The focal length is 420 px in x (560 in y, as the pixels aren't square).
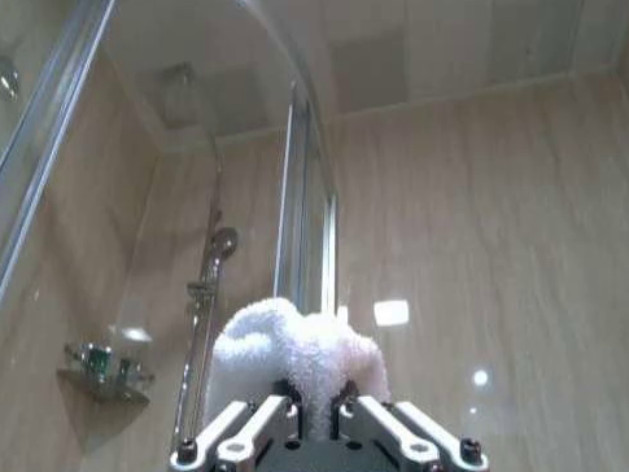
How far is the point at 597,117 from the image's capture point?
1.641 m

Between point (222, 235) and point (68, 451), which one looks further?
point (222, 235)

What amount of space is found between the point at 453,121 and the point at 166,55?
1.183 meters

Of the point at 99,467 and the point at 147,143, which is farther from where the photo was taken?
the point at 147,143

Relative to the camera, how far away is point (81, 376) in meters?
1.362

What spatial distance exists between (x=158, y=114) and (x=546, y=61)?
149.8 cm

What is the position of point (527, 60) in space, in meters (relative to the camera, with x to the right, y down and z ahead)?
(0.825, -0.513, 1.709)

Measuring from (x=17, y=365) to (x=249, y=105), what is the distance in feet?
3.734

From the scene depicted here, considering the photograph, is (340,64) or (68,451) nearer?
(68,451)

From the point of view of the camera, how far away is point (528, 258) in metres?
1.441

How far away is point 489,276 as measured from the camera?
4.719ft

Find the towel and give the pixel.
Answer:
(295, 349)

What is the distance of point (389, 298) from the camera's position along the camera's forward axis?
4.833 ft

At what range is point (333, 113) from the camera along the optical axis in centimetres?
186.8

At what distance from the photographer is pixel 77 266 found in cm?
145.6

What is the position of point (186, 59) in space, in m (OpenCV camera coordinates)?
(-0.526, -0.541, 1.712)

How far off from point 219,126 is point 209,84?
0.173m

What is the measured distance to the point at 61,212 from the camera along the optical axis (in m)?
1.411
